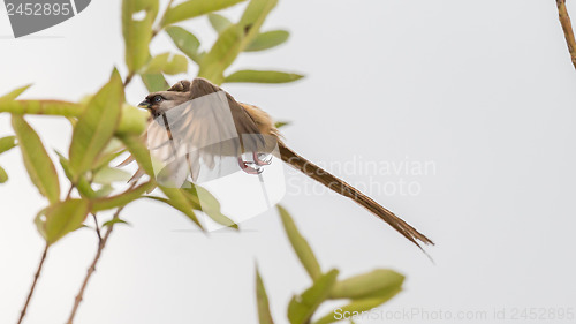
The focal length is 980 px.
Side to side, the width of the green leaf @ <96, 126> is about 1.4 inches.
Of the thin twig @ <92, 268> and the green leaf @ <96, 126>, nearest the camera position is the green leaf.
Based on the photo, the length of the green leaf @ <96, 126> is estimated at 4.1 inches.
